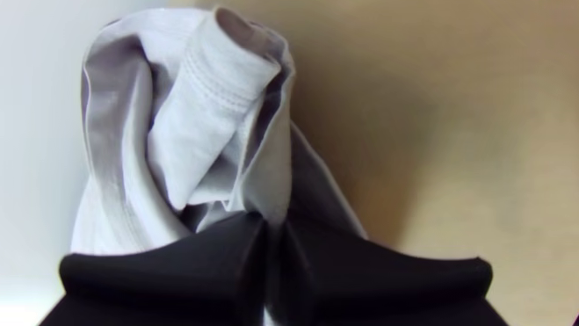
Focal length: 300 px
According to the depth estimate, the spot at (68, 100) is 258 mm from the camera.
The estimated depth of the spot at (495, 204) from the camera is 83 mm.
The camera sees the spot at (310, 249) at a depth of 62 mm.
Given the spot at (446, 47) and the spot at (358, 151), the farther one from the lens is the spot at (358, 151).
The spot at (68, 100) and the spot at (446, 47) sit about 339 mm from each other.
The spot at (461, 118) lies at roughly 91 mm from the camera.
